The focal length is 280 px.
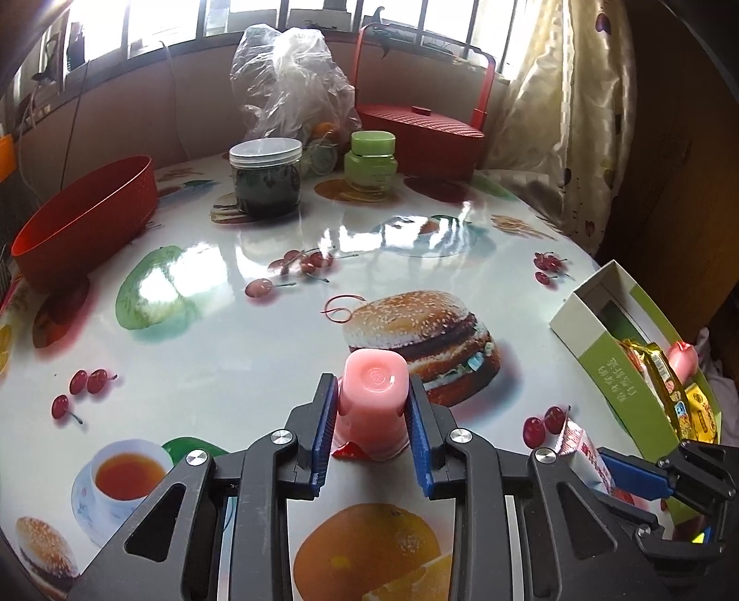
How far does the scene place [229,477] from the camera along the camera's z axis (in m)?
0.064

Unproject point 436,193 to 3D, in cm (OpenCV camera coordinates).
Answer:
(8.6, -14.4, 32.3)

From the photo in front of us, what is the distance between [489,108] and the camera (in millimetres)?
543

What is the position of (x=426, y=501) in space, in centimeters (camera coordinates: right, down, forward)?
(2.7, 8.7, 10.6)

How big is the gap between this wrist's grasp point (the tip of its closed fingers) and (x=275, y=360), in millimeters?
53

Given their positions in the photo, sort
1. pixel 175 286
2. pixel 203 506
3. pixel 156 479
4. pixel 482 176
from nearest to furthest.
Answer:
pixel 203 506 < pixel 156 479 < pixel 175 286 < pixel 482 176

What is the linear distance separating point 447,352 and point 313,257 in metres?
0.119

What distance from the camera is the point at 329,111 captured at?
294 millimetres

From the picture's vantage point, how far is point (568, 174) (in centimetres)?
47.5

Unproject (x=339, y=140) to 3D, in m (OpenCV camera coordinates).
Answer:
(-0.035, -0.219, 0.318)

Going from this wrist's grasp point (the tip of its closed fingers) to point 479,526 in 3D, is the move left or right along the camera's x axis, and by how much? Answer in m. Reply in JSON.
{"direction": "right", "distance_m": 0.025}

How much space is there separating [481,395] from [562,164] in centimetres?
64.4

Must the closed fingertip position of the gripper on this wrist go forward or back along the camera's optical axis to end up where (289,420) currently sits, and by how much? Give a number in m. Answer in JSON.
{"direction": "back", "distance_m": 0.042}

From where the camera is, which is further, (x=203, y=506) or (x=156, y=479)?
(x=156, y=479)

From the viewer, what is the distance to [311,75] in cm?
25.0

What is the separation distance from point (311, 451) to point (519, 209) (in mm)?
395

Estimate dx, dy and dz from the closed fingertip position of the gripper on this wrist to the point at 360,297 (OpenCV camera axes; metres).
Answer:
(-0.004, -0.043, 0.055)

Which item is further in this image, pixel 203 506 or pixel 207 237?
pixel 207 237

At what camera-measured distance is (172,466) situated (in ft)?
0.321

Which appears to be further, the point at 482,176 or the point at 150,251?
the point at 482,176

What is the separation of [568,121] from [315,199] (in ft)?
2.031

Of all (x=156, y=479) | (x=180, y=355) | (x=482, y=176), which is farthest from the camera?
(x=482, y=176)

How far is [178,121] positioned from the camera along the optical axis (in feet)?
1.021

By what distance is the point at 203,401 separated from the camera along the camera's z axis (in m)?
0.124

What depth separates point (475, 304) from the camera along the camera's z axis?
7.70 inches

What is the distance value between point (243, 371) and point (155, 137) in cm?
45.9

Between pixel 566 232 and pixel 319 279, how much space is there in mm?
625
